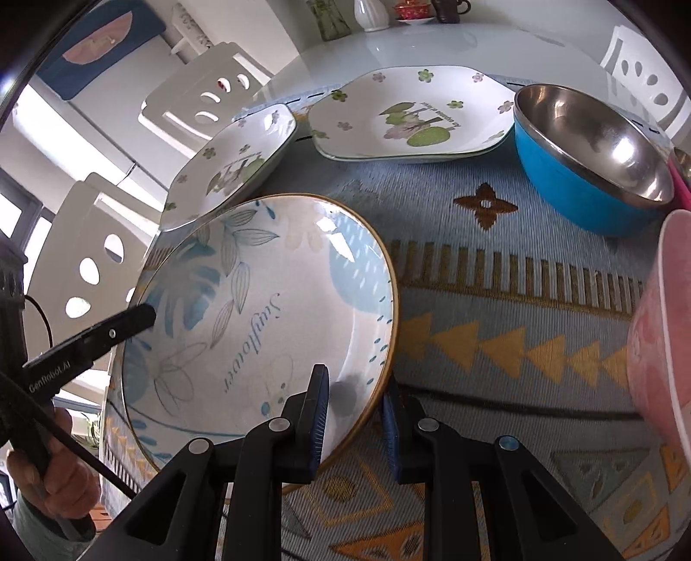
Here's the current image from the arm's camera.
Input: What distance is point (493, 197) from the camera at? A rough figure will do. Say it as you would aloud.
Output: Fifteen centimetres.
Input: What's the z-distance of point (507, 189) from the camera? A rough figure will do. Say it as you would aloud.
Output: Fifteen centimetres.
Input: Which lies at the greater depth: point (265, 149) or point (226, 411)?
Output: Point (265, 149).
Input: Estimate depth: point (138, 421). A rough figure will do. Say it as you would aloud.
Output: Twelve centimetres.
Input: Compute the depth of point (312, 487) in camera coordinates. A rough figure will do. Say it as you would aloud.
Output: Thirteen centimetres.
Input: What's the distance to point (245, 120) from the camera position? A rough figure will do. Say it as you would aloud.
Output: Twenty-seven centimetres.
